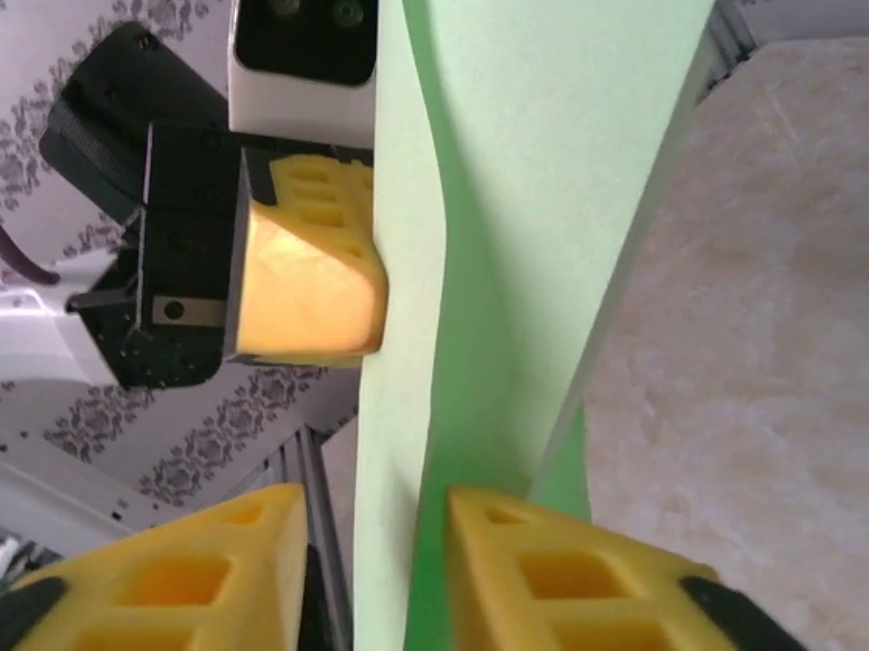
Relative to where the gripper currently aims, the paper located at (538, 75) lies 2.1 cm to the right and 6.3 cm up.
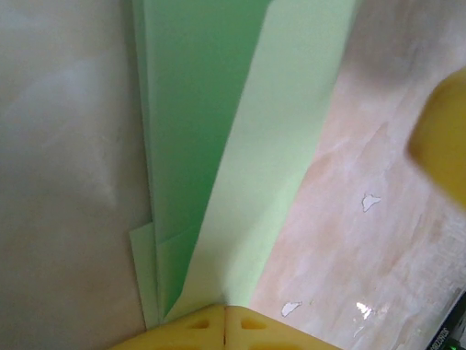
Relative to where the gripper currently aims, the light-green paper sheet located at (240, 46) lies 0.3 cm to the right and 6.7 cm up.
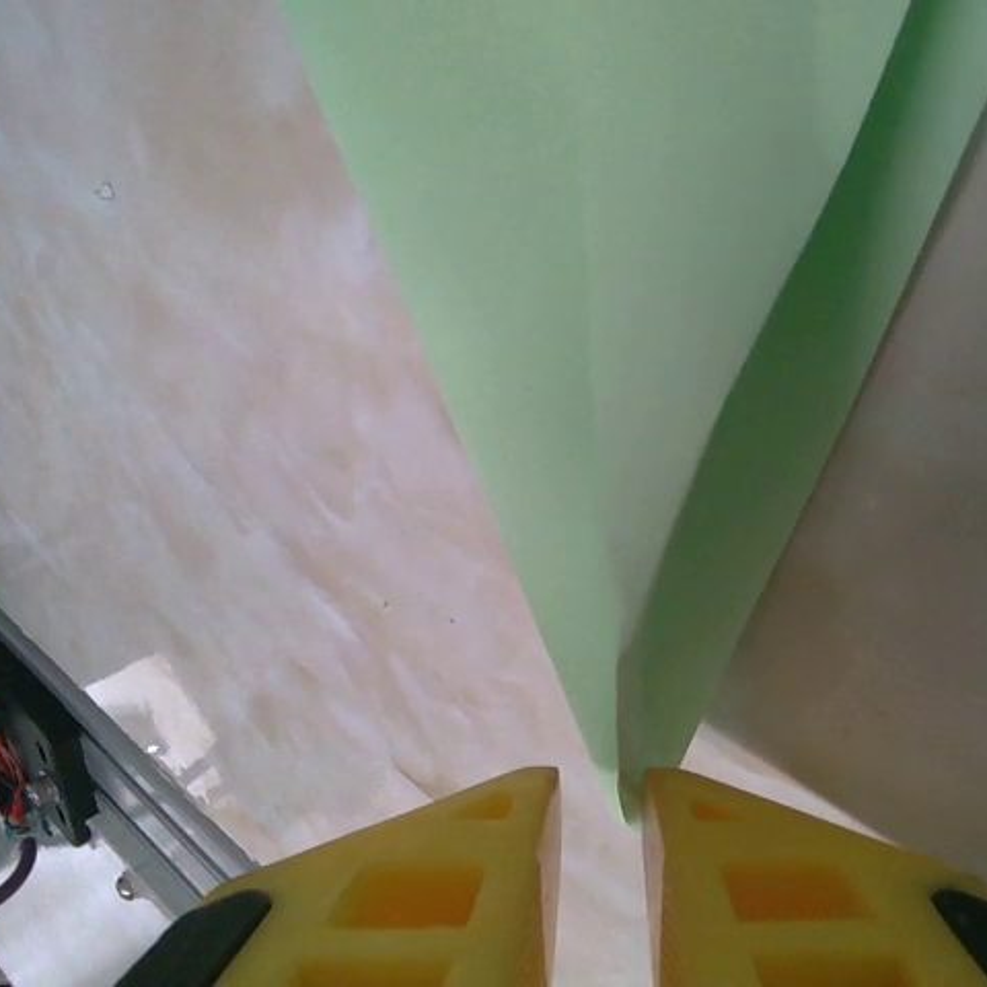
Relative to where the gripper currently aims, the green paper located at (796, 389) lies 1.9 cm to the right and 4.7 cm up.
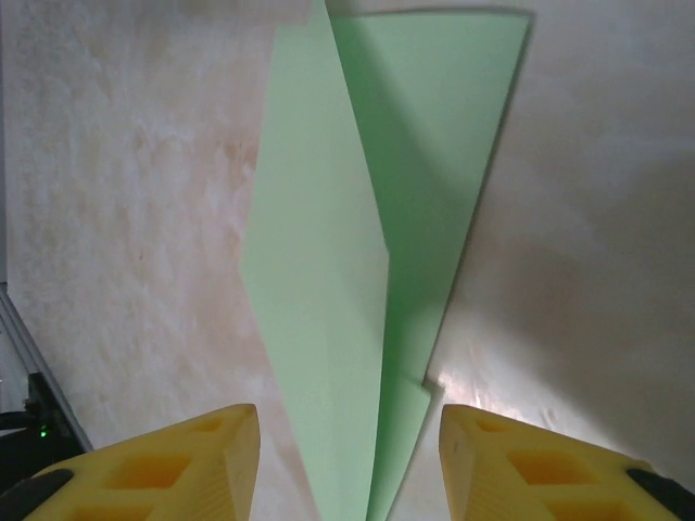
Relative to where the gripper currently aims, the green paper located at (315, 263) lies 1.2 cm to the left and 0.6 cm up.
